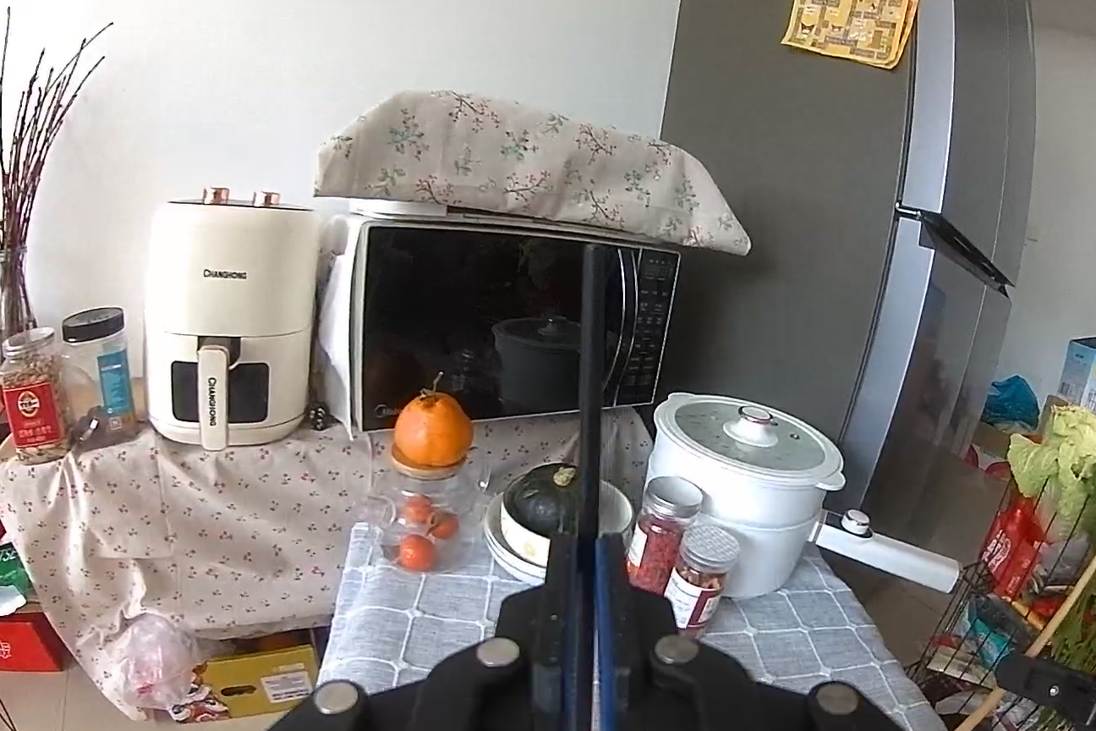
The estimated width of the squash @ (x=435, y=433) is 7.9 cm.
